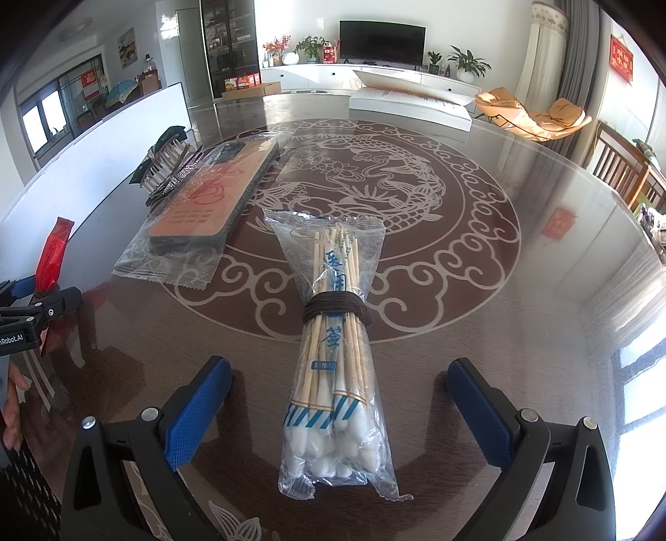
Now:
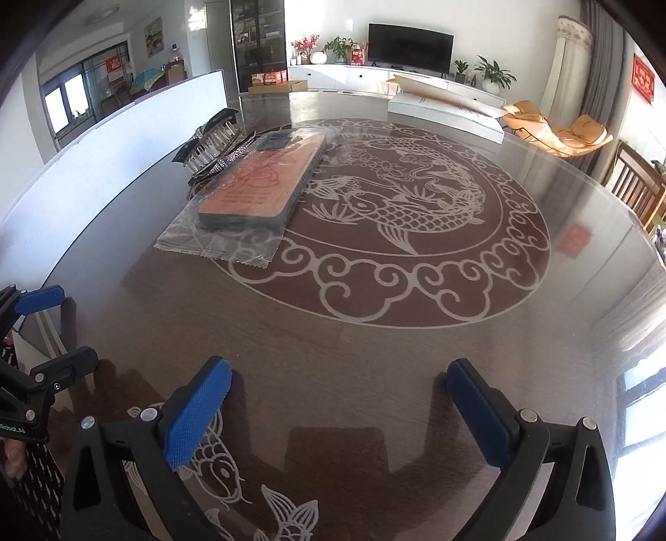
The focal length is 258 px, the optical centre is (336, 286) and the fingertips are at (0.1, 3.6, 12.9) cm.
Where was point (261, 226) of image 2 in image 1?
[205, 244]
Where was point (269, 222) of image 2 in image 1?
[209, 240]
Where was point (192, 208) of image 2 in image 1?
[145, 231]
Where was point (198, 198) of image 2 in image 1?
[151, 219]
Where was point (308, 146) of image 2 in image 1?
[257, 154]
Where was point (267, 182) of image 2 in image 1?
[212, 198]
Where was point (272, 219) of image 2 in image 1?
[212, 237]
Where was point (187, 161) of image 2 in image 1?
[143, 182]
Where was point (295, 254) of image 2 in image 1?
[235, 271]
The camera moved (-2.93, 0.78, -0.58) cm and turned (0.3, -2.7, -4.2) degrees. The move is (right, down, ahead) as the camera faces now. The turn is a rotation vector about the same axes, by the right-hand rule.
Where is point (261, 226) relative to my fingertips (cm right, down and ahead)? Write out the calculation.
In image 1: (205, 244)
Lens distortion: too large to triangulate
Estimated depth ≈ 16.6 cm
Right of the camera ≈ -5.1 cm
Down from the camera ≈ -4.1 cm
Offset = (right, down, depth) - fingertips = (-5.1, -4.1, 16.6) - (0.1, 3.6, 12.9) = (-5.2, -7.7, 3.7) cm
Between the fingers? no
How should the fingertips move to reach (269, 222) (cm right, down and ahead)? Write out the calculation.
In image 1: (209, 240)
Lens distortion: too large to triangulate
Estimated depth ≈ 16.6 cm
Right of the camera ≈ -4.6 cm
Down from the camera ≈ -4.3 cm
Offset = (right, down, depth) - fingertips = (-4.6, -4.3, 16.6) - (0.1, 3.6, 12.9) = (-4.7, -7.9, 3.7) cm
Between the fingers? no
